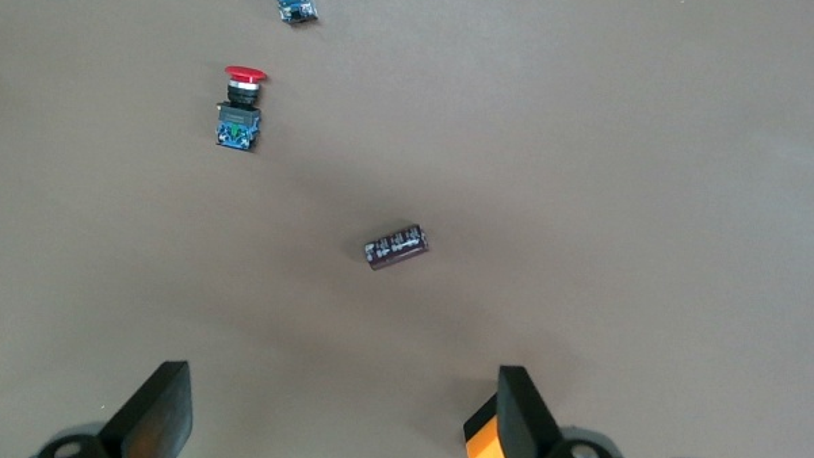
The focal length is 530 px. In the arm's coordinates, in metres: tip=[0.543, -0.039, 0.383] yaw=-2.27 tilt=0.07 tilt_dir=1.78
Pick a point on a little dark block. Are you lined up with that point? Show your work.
Little dark block: pixel (405, 243)
Going straight down, the gripper lands at: (385, 182)
Error right in the picture ≈ 0.021 m
Error up in the picture ≈ -0.059 m
Picture right, in the arm's axes = (cos(yaw), sin(yaw)) = (cos(-2.27), sin(-2.27)) = (-0.644, -0.765)
Picture up, in the arm's axes = (-sin(yaw), cos(yaw)) = (0.765, -0.644)
Move = error right * picture right + error up * picture up = 0.021 * (-0.644, -0.765) + (-0.059) * (0.765, -0.644) = (-0.059, 0.022) m
Goal = tip + move = (0.543, -0.039) + (-0.059, 0.022) = (0.484, -0.017) m
Length of the move = sqrt((-0.059)^2 + 0.022^2) = 0.063 m
Lined up (within 0.02 m)? 0.063 >= 0.02, so no
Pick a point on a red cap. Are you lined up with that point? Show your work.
Red cap: pixel (240, 73)
Going straight down, the gripper lands at: (385, 182)
Error right in the picture ≈ -0.135 m
Error up in the picture ≈ 0.110 m
Picture right, in the arm's axes = (cos(yaw), sin(yaw)) = (cos(-2.27), sin(-2.27)) = (-0.644, -0.765)
Picture up, in the arm's axes = (-sin(yaw), cos(yaw)) = (0.765, -0.644)
Move = error right * picture right + error up * picture up = -0.135 * (-0.644, -0.765) + 0.110 * (0.765, -0.644) = (0.171, 0.032) m
Goal = tip + move = (0.543, -0.039) + (0.171, 0.032) = (0.714, -0.007) m
Length of the move = sqrt(0.171^2 + 0.032^2) = 0.174 m
Lined up (within 0.02 m)? 0.174 >= 0.02, so no
